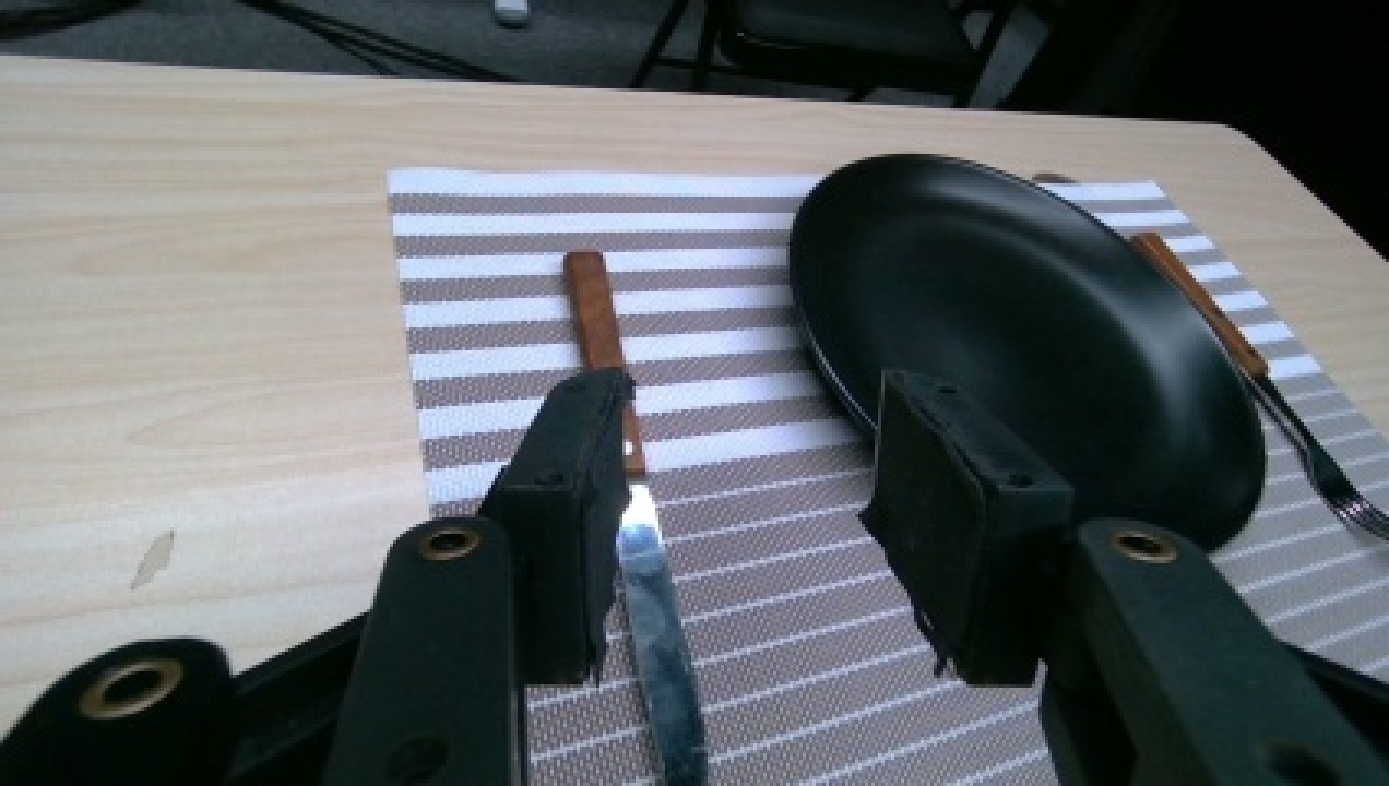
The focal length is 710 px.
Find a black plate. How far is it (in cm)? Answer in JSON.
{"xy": [968, 283], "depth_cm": 32.6}
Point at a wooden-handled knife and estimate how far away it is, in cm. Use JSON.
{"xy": [650, 587], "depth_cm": 21.2}
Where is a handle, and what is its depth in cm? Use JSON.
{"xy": [584, 266], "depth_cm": 27.1}
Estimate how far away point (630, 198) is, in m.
0.31
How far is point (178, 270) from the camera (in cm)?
23.6
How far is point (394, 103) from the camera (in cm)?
31.1
